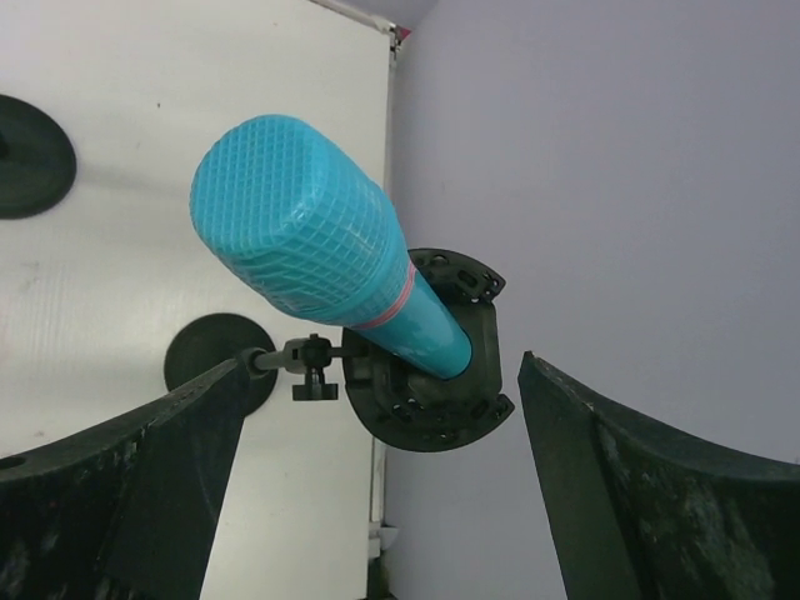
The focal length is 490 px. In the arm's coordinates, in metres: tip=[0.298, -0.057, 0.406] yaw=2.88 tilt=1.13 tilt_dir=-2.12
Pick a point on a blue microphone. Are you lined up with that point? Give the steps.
Blue microphone: pixel (284, 209)
Where the gripper would land if it went straight down: (191, 384)
Error right in the picture ~ -0.043 m (measured parallel to the ground, though from here the point appears right of the landing spot)
Error up in the picture ~ 0.031 m
Picture right, in the arm's axes = (cos(yaw), sin(yaw)) = (cos(2.88), sin(2.88)) = (-0.966, 0.259)
Picture up, in the arm's axes = (-sin(yaw), cos(yaw)) = (-0.259, -0.966)
Move = error right * picture right + error up * picture up = -0.043 * (-0.966, 0.259) + 0.031 * (-0.259, -0.966) = (0.034, -0.041) m
New position = tip + move = (0.298, -0.057) + (0.034, -0.041) = (0.332, -0.098) m
Distance to move = sqrt(0.034**2 + (-0.041)**2) = 0.053 m
Lined up (within 0.02 m)? 0.053 >= 0.02, so no
